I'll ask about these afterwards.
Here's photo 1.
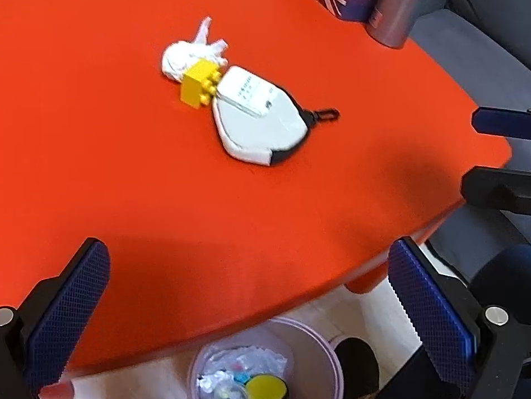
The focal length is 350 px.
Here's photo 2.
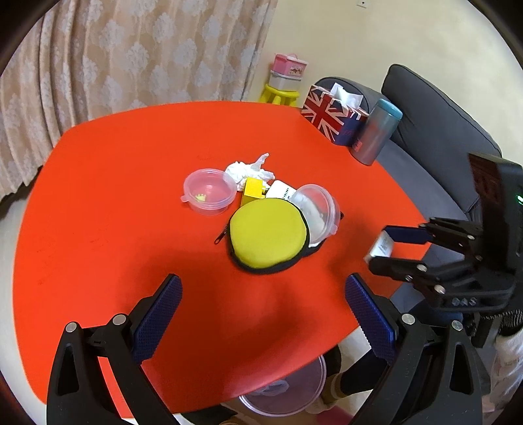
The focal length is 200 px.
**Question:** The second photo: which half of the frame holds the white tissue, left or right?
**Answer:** Right

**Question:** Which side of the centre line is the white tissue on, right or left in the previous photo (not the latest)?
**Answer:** Left

